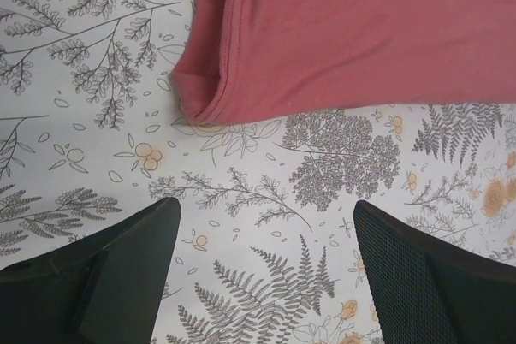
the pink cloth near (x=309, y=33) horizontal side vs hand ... right
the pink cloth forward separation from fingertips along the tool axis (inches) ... 6
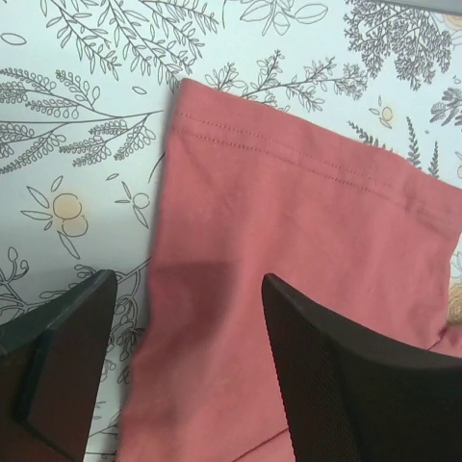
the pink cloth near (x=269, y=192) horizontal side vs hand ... right
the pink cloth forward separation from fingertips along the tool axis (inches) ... 2
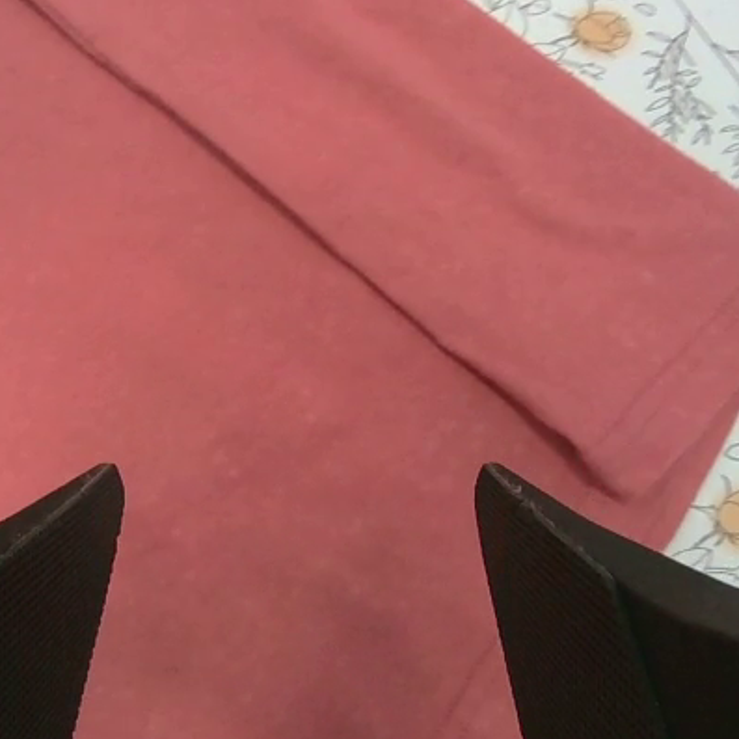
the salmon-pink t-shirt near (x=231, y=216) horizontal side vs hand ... left
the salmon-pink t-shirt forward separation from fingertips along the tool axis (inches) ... 4
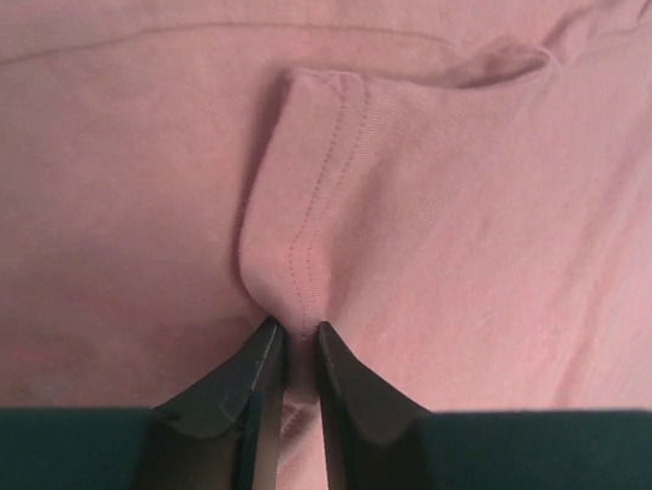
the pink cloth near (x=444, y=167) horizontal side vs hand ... right
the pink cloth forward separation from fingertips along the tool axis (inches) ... 2
